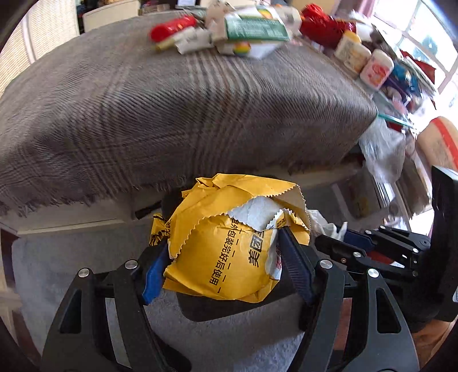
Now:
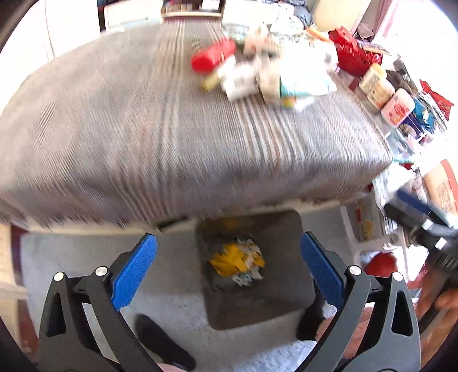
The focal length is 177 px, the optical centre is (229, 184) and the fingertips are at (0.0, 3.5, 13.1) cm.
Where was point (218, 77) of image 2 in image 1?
[174, 40]
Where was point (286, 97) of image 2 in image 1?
[236, 39]
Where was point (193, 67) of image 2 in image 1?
[152, 37]
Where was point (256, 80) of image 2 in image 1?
[211, 39]
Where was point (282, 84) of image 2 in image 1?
[228, 25]
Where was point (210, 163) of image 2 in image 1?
[149, 97]
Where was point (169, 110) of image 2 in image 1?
[122, 68]
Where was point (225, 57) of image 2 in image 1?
[183, 28]
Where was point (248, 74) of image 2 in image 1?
[202, 33]
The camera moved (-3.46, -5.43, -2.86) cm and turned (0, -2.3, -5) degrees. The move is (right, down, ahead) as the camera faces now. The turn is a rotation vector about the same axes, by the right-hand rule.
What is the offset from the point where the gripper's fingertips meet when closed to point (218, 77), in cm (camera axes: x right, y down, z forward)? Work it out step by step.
In image 1: (174, 40)
Lens distortion: too large to triangulate
Depth by eye ≈ 18.8 cm
Right of the camera ≈ -1.4 cm
Down from the camera ≈ -13.2 cm
From the fingertips = (right, down, depth) - fingertips = (-1.4, -13.2, 18.8) - (0.0, 3.5, 13.1) = (-1.4, -16.7, 5.7) cm
Between the fingers? no
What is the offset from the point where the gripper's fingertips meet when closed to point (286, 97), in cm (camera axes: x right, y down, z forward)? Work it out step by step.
In image 1: (236, 39)
Lens distortion: too large to triangulate
Depth by eye ≈ 16.4 cm
Right of the camera ≈ 6.1 cm
Down from the camera ≈ -9.3 cm
From the fingertips = (right, down, depth) - fingertips = (6.1, -9.3, 16.4) - (0.0, 3.5, 13.1) = (6.1, -12.8, 3.3) cm
Between the fingers? no
